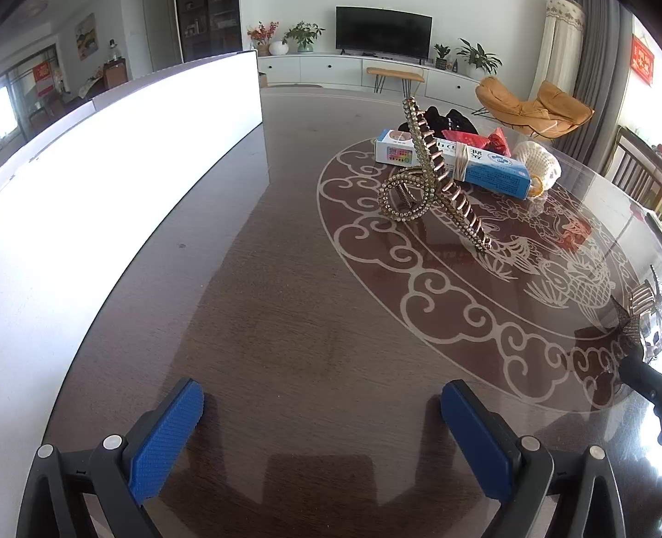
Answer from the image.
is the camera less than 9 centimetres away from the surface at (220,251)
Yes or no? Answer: no
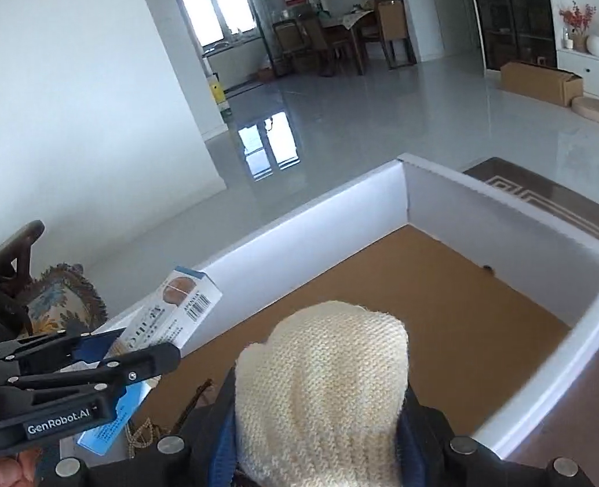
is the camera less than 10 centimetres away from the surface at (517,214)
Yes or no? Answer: no
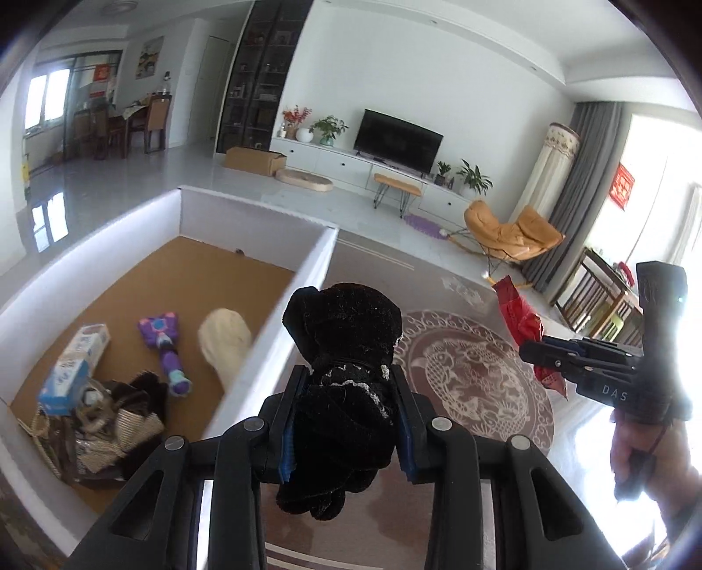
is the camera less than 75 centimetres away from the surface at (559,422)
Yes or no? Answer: yes
